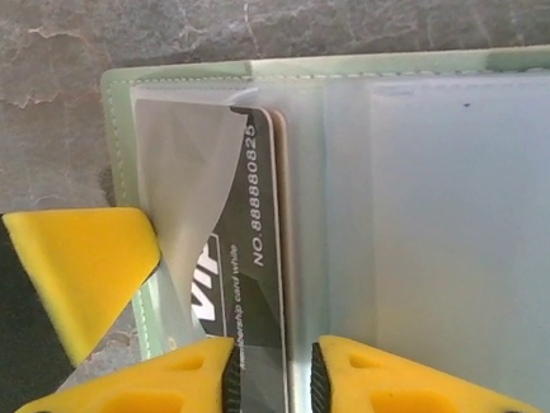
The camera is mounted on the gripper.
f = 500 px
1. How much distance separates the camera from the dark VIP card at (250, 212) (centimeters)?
10.4 centimetres
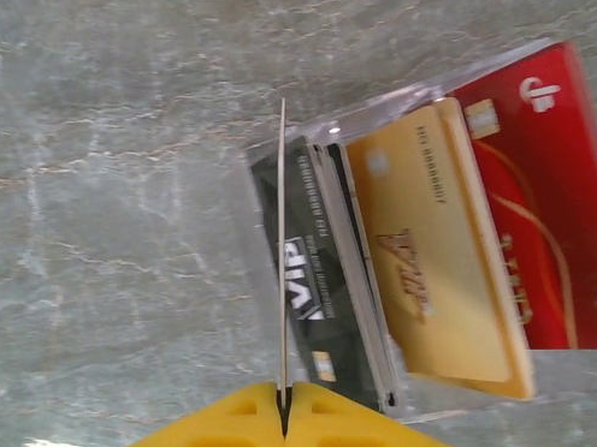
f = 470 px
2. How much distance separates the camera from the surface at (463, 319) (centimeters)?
14.2 centimetres
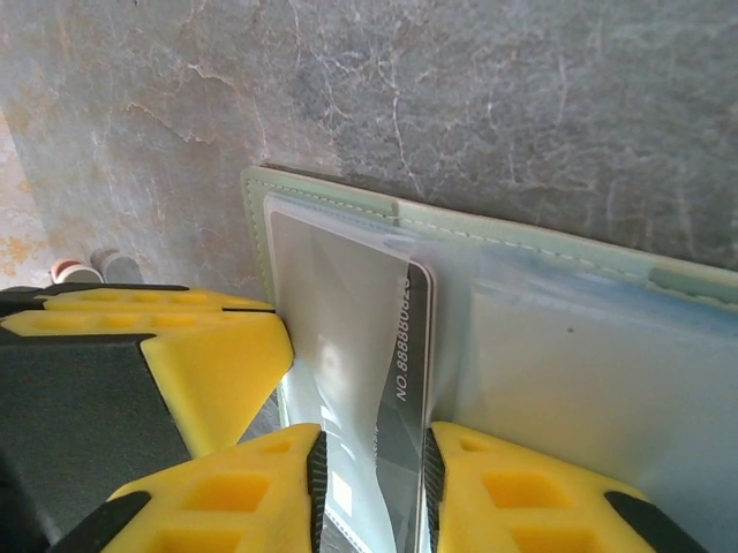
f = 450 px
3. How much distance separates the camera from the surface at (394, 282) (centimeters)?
9.1 centimetres
